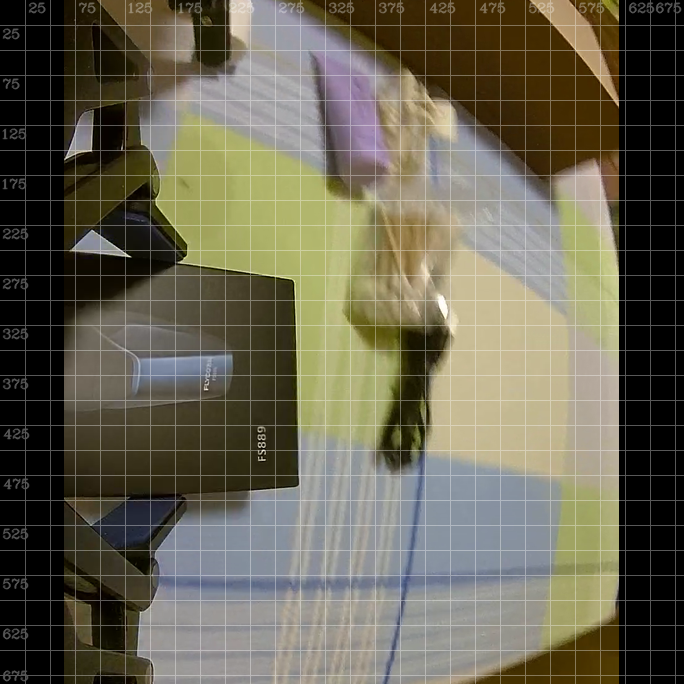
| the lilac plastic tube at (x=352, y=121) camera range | 25 cm |
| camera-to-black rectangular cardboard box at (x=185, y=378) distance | 12 cm |
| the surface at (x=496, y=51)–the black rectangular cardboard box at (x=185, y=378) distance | 34 cm |
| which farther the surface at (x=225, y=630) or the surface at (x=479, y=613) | The surface at (x=479, y=613) |
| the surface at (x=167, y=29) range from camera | 21 cm |
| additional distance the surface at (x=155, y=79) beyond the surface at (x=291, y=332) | 6 cm |
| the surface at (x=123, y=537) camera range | 9 cm |
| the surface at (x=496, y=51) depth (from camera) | 30 cm |
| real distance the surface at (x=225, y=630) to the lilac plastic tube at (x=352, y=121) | 27 cm |
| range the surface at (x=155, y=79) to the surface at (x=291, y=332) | 17 cm |
